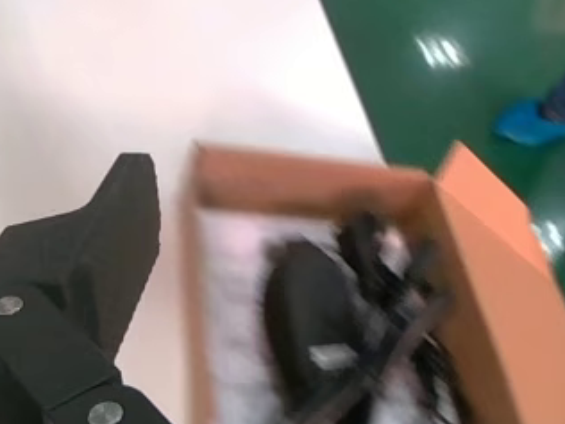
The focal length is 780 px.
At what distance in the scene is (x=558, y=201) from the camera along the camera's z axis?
1718 mm

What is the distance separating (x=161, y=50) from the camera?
2.080 ft

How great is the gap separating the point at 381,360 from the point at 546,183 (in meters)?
1.443

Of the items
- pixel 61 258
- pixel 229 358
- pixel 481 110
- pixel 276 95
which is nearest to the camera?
pixel 61 258

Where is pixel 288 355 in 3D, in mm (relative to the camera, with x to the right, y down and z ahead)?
(5, 79, 446)

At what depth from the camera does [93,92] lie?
0.586 metres

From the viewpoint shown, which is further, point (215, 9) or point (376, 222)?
point (215, 9)

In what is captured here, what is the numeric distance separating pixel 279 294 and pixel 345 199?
118mm

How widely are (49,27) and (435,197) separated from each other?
0.327 m

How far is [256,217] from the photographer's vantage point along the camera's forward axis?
1.783 ft

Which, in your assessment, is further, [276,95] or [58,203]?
[276,95]

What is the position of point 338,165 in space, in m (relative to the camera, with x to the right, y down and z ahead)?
(0.039, -0.032, 0.533)

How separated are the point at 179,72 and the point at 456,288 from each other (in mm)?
280

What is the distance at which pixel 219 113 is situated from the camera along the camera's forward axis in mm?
605

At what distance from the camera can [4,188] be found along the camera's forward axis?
51.4 cm

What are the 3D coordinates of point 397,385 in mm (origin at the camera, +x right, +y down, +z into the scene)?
(69, 102, 471)

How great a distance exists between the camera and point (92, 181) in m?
0.535

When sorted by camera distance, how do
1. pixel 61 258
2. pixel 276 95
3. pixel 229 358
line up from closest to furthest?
1. pixel 61 258
2. pixel 229 358
3. pixel 276 95

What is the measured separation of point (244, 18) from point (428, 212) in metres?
0.260

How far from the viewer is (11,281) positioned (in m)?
0.111

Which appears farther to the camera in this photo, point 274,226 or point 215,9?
point 215,9

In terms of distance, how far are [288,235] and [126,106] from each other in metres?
0.159

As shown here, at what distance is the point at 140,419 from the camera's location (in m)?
0.086
